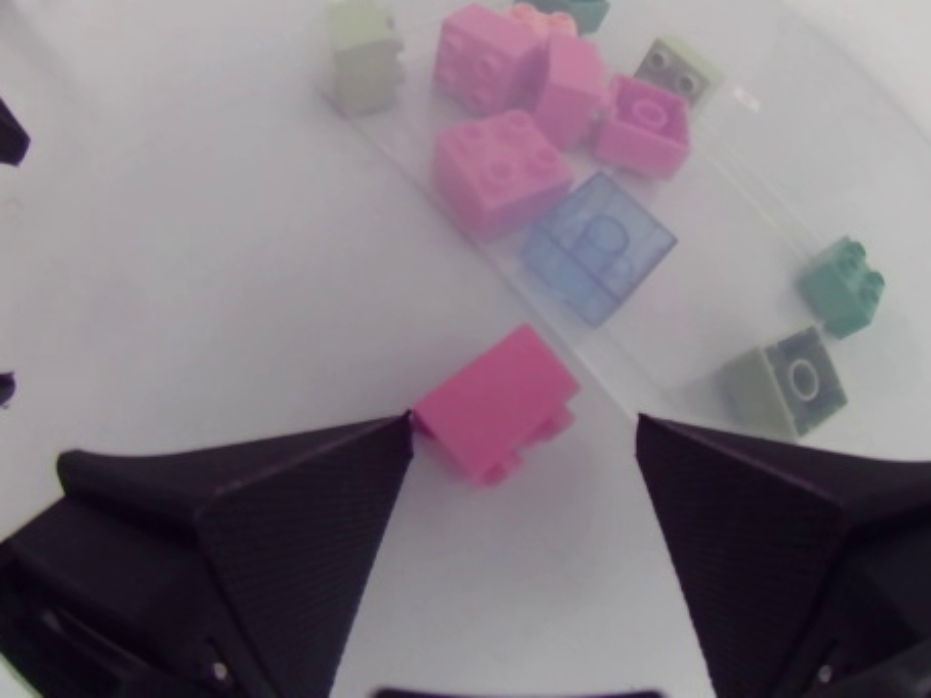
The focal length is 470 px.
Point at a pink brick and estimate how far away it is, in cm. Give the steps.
Location: (494, 406)
Endpoints: (443, 455), (558, 357)
Span in the image = sqrt((558 - 443)**2 + (455 - 357)**2) = 151 px
Physical span ~ 3.2 cm
Distance from the camera = focal length * physical span / span in the image = 470 * 3.2 / 151 = 10.0 cm
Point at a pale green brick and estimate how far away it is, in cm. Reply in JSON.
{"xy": [365, 54], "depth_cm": 12.6}
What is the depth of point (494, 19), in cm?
14.1
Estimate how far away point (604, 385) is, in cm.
13.4
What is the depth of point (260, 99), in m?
0.145
